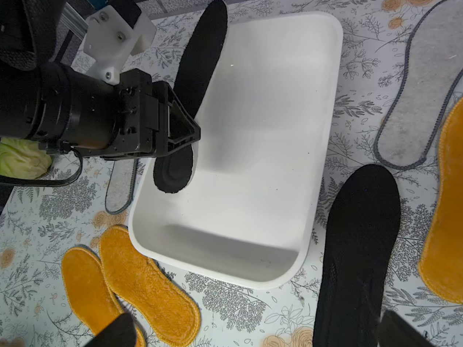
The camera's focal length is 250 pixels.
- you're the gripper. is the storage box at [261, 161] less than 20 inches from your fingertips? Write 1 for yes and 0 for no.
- 1
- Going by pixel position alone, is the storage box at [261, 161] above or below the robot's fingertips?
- above
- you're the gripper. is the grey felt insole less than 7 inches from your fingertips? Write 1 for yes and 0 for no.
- 0
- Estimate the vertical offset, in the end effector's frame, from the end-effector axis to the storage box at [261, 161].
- down 1.9 inches
